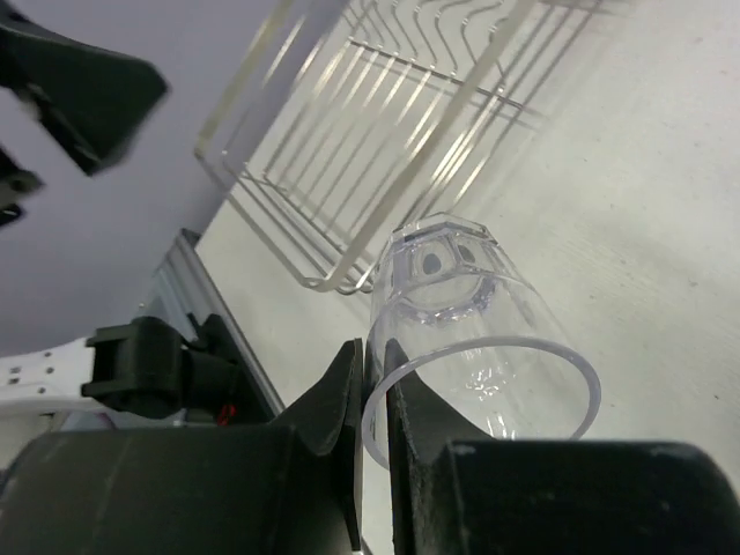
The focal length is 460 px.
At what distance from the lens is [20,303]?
2.065ft

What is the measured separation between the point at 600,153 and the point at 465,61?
18.1 centimetres

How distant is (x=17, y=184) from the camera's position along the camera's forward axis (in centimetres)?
20.3

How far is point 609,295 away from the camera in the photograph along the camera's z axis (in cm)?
30.7

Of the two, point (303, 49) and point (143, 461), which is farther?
point (303, 49)

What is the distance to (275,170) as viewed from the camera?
1.962 feet

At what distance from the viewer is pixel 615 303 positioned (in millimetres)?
303

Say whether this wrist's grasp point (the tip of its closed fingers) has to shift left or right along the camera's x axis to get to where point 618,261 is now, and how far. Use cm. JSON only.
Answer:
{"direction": "right", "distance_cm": 16.5}

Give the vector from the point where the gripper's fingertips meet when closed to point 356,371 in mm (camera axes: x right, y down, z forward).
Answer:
(-4, 4, -36)

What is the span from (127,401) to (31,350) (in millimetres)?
399

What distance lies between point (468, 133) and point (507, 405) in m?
0.335

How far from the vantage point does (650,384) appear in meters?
0.279

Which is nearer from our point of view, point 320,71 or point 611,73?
point 611,73

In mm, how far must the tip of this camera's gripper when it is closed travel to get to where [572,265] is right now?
230

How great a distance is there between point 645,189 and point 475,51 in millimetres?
226

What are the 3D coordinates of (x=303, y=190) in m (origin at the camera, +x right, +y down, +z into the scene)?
(-0.091, -0.114, 0.548)

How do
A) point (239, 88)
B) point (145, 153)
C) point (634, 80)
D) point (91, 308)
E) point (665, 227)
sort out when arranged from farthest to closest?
point (91, 308) → point (145, 153) → point (239, 88) → point (634, 80) → point (665, 227)

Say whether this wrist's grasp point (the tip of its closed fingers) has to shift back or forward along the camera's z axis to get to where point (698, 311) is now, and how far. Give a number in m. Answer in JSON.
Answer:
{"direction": "forward", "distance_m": 0.124}

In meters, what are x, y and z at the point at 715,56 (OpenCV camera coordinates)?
(0.228, -0.155, 0.306)

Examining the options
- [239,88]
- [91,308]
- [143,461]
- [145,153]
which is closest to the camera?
[143,461]

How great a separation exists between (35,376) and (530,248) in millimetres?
438

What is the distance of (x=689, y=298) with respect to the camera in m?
0.278

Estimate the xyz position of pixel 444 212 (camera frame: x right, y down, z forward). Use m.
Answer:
(0.059, -0.065, 0.410)

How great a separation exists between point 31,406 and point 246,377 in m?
0.192

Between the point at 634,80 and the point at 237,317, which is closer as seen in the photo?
the point at 634,80

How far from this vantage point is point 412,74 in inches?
19.13

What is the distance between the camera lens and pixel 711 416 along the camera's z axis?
0.256 metres
